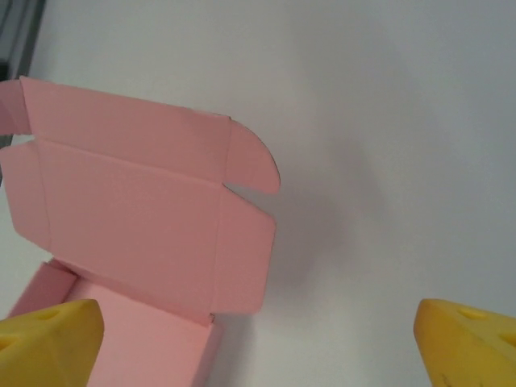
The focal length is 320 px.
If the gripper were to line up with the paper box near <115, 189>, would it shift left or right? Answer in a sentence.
The answer is left.

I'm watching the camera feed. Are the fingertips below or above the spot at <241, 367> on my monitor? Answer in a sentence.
In the photo, the fingertips are above the spot at <241, 367>.

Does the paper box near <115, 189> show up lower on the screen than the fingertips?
No.

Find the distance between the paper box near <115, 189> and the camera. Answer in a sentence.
That's 213 millimetres.

